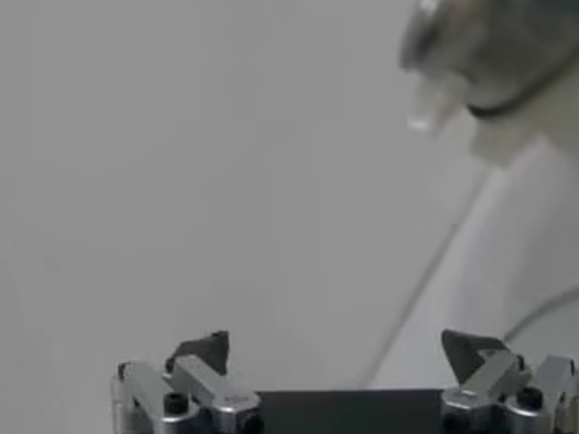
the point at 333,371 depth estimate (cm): 76.2
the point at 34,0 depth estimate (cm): 68.1
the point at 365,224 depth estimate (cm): 73.3
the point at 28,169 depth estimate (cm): 71.2
